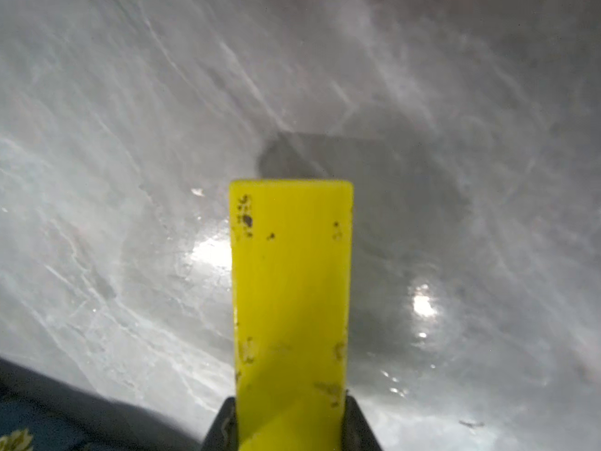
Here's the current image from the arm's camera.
Q1. How far do you reckon pixel (286, 274) is from the yellow block at (289, 304)?
A1. Straight line: 0.007 m.

Q2. Distance of the yellow block at (289, 304) from the lens?
A2. Estimated at 0.073 m.

Q3. Could you figure out which of pixel (286, 274) and pixel (140, 213) is farther away?
A3. My answer is pixel (140, 213).

Q4. Where along the depth axis is pixel (587, 433), counting from the camera?
A4. Maybe 0.105 m.

Q5. Distance from camera: which is greater, pixel (440, 316) or pixel (306, 238)?
A5. My answer is pixel (440, 316).

Q6. Find the depth of pixel (471, 175).
A6. It's about 0.087 m away.

